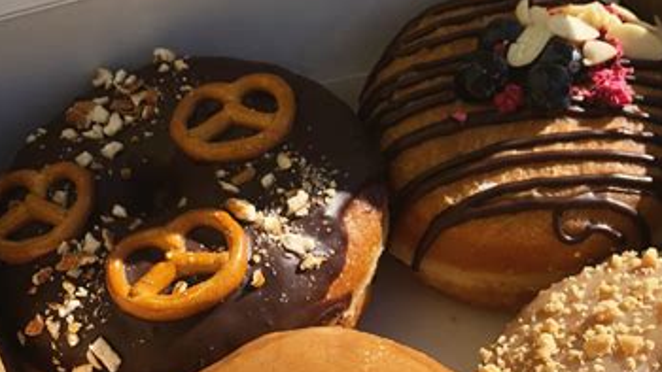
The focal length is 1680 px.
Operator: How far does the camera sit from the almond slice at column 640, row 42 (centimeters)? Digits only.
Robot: 41.5
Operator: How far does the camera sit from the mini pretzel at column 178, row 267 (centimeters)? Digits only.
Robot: 38.1
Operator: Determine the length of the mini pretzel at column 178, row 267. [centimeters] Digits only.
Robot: 3.3
